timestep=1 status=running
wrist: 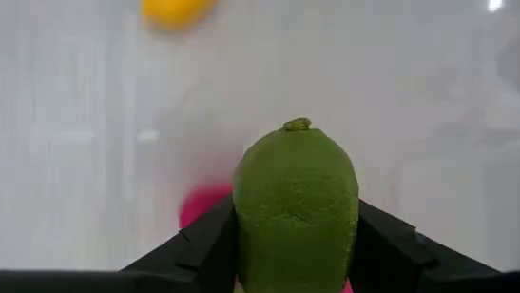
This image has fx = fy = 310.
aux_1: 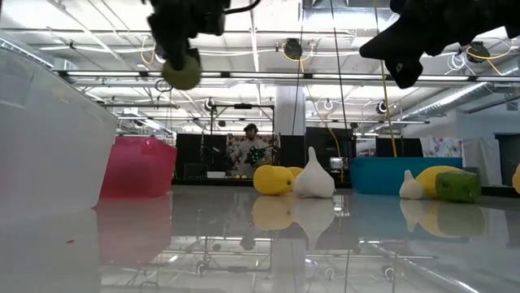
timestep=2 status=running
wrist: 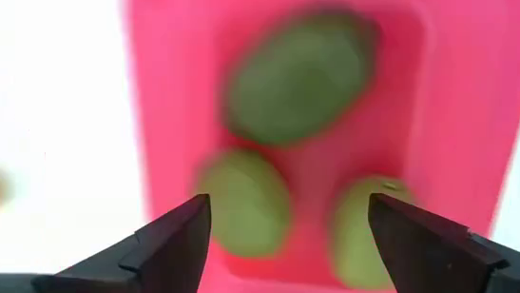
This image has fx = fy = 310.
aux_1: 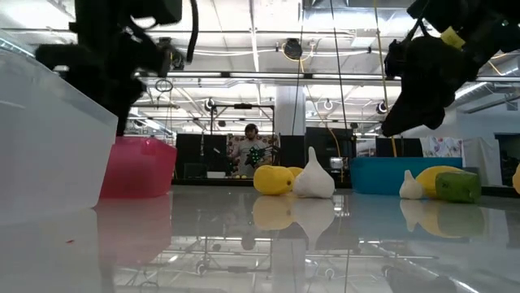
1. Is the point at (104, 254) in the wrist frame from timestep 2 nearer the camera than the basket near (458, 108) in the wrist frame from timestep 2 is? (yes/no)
yes
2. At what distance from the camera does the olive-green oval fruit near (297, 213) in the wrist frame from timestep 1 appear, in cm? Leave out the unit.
7.9
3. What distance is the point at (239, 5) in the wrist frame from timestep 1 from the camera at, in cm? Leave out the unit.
26.7
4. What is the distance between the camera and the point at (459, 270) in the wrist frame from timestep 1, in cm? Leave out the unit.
5.7
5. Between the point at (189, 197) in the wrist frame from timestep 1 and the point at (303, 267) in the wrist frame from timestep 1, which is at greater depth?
point at (189, 197) in the wrist frame from timestep 1
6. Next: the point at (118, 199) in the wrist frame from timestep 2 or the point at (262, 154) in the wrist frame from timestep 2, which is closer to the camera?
point at (262, 154) in the wrist frame from timestep 2
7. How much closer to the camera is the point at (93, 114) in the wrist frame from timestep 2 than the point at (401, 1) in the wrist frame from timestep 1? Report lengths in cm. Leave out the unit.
11.4
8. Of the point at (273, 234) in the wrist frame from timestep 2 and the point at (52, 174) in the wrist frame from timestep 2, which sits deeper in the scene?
point at (52, 174) in the wrist frame from timestep 2
